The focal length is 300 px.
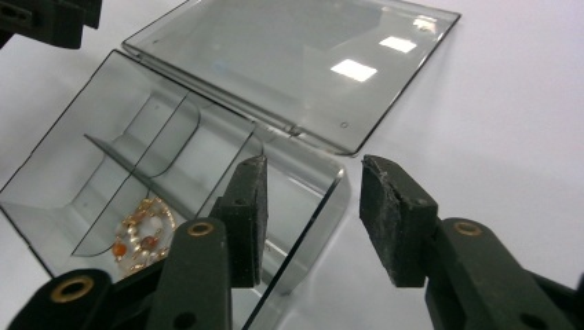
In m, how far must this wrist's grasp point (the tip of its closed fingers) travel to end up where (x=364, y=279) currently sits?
0.068

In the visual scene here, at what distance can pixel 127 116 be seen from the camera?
0.753ft

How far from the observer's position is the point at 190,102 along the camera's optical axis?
21.9cm

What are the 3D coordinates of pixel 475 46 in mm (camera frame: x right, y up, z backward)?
(106, 68, -171)

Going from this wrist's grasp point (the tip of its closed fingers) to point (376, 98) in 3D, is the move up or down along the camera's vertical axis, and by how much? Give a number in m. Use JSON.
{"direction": "up", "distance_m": 0.046}

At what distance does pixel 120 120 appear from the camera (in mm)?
226

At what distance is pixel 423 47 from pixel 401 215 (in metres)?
0.148

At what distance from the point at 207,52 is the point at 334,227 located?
0.552ft

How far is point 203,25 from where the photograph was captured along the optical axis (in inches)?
9.75

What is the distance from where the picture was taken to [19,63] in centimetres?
32.2

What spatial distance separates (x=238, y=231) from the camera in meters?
0.070

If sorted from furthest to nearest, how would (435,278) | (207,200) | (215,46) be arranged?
(215,46)
(207,200)
(435,278)

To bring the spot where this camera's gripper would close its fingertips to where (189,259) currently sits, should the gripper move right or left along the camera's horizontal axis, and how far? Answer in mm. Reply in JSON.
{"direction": "left", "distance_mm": 28}

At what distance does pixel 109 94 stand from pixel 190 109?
2.21 inches

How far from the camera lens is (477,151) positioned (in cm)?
15.2

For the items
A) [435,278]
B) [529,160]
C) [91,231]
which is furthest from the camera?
[91,231]

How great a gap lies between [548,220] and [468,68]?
88mm

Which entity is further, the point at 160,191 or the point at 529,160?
the point at 160,191

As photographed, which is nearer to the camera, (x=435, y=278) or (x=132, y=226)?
(x=435, y=278)

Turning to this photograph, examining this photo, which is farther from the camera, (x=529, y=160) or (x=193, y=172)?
(x=193, y=172)

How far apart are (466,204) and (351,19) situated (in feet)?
0.457

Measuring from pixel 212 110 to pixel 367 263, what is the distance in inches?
5.56

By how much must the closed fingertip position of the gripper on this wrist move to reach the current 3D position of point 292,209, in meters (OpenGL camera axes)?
(-0.008, -0.019, -0.056)

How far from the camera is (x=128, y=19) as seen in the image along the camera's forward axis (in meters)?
0.285

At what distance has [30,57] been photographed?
32.0 cm

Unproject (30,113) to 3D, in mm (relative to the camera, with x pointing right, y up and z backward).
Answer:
(-248, 49, -283)

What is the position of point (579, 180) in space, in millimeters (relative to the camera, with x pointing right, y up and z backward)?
(130, -7, -134)
